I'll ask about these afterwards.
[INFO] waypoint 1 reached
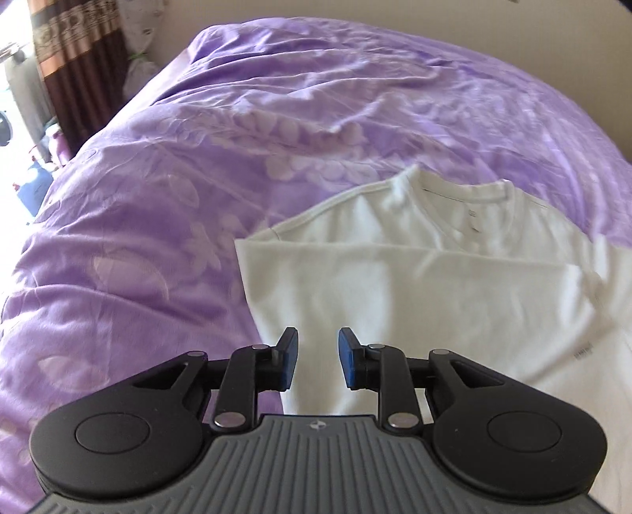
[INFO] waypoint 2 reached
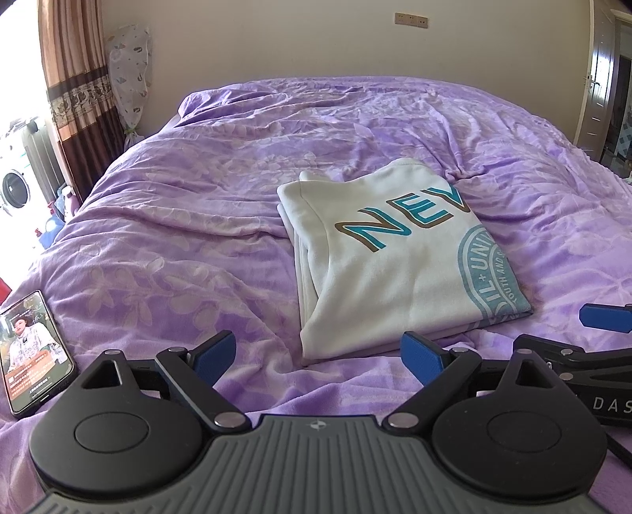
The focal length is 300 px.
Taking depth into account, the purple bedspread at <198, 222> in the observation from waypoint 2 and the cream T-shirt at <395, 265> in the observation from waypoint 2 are 0.24 meters apart.
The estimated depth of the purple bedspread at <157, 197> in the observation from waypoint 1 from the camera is 0.25 meters.
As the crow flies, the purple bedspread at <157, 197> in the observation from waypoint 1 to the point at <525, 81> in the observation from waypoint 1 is 1.11 meters.
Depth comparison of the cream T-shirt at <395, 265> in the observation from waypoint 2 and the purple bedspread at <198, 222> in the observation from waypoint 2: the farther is the purple bedspread.
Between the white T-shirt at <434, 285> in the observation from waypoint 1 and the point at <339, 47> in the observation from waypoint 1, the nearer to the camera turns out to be the white T-shirt at <434, 285> in the observation from waypoint 1.
